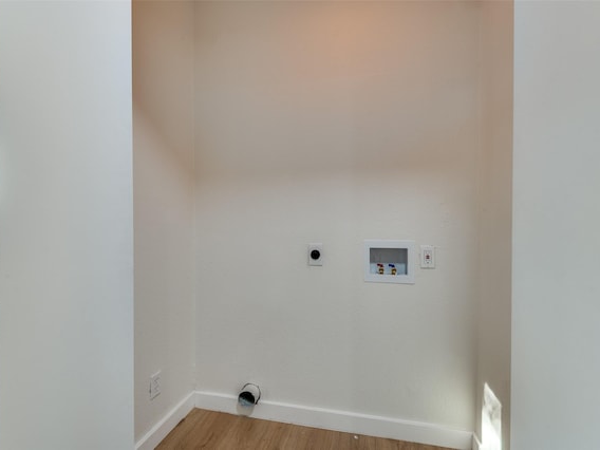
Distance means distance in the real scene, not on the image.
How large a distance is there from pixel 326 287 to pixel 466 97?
1.30 metres

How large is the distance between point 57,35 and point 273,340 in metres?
1.69

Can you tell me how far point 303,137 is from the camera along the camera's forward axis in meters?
1.76

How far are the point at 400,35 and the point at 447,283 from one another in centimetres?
139

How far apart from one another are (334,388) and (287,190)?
121 cm

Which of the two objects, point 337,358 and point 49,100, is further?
point 337,358

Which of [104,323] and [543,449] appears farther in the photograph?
[104,323]

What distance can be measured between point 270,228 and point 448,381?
131 centimetres

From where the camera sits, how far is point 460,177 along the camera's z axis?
1.59m

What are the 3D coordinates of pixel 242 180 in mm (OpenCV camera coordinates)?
(-365, -283, 1842)

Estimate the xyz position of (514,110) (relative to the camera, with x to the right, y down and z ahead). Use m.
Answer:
(0.78, -0.42, 1.08)

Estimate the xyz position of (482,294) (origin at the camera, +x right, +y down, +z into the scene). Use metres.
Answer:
(0.94, 0.36, 1.53)

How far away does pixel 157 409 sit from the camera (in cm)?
160

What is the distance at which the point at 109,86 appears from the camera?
96cm

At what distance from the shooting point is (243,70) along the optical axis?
1824mm

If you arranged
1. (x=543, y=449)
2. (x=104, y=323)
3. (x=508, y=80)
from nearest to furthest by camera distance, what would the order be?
(x=543, y=449) → (x=104, y=323) → (x=508, y=80)

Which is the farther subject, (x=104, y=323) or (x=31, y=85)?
(x=104, y=323)

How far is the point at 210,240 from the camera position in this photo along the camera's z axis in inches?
74.6

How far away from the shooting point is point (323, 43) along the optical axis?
1.71 metres

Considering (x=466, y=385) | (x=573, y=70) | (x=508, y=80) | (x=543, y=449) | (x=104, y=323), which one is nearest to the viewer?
(x=573, y=70)

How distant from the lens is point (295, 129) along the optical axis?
1.77 meters

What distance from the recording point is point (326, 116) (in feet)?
5.67

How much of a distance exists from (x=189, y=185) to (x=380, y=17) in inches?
58.6
